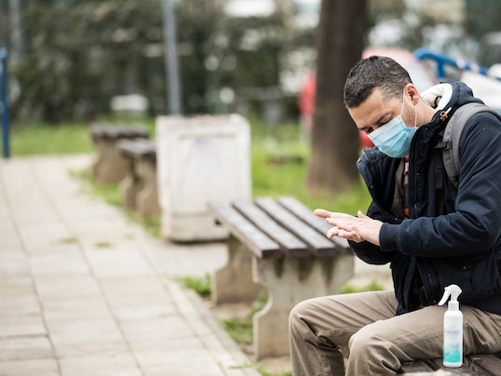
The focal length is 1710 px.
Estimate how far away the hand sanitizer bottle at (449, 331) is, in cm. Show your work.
Opposite edges: (449, 285), (454, 367)
True span ≈ 29.0 cm
Span in the image = √((454 − 449)² + (367 − 285)²) = 82 px
Distance = focal length × true span ÷ span in the image = 1710 × 29.0 ÷ 82 = 604.8 cm
